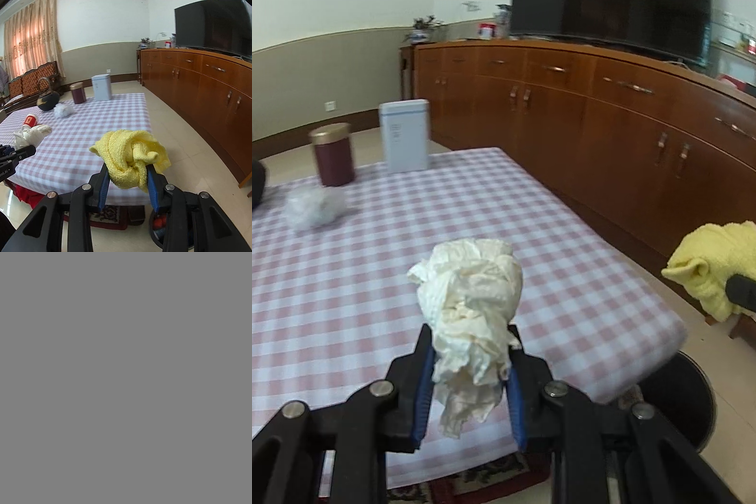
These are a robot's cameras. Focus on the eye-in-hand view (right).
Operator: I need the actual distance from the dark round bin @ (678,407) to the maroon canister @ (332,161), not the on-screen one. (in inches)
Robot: 32.6 in
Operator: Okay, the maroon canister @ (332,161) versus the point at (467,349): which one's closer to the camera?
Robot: the point at (467,349)
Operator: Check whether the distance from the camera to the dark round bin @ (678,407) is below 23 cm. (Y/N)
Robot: N
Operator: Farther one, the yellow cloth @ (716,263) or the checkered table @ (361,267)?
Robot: the checkered table
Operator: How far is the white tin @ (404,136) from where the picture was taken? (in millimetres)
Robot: 452 mm
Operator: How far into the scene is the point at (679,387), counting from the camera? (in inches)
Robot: 19.4 in
